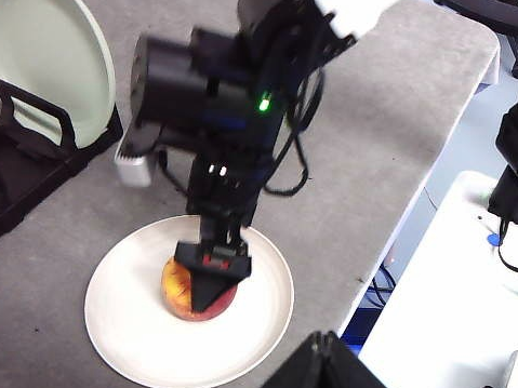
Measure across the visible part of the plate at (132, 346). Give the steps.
True size ≈ 20.4 cm
Edges: (88, 284), (286, 326)
Apparent size = √((286 − 88)² + (326 − 284)²) = 202 px
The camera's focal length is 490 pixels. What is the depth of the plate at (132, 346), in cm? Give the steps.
Depth = focal length × true size / apparent size = 490 × 20.4 / 202 = 49.5 cm
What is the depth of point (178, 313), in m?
0.48
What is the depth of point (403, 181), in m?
0.65
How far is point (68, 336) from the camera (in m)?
0.48
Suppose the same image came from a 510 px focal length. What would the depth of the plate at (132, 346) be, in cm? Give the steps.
Depth = focal length × true size / apparent size = 510 × 20.4 / 202 = 51.5 cm
